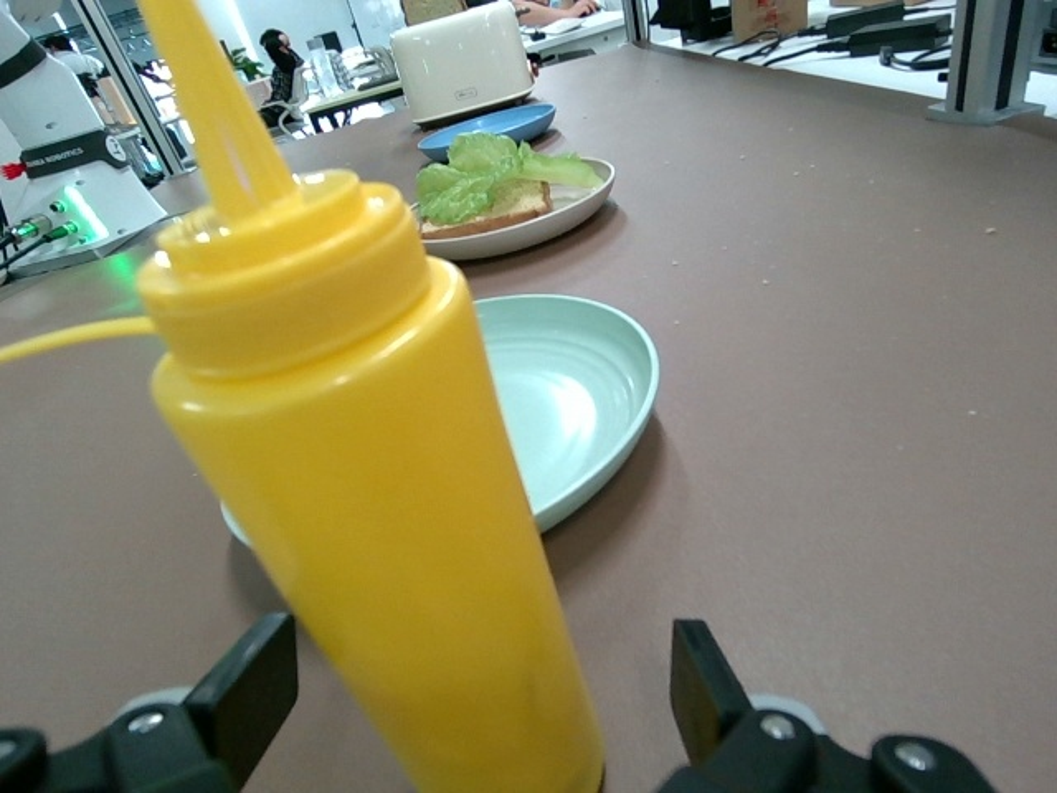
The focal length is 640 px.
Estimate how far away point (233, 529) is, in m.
0.28
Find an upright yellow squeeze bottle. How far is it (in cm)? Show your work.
Location: (364, 478)
Edges: (187, 450), (486, 361)
Size in pixels = √((486 - 187)² + (450 - 361)²) = 312 px
Actual size ≈ 4.2 cm
Distance from the camera = focal length · actual size / size in pixels = 640 · 4.2 / 312 = 8.6 cm
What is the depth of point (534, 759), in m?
0.13
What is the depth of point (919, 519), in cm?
20.2
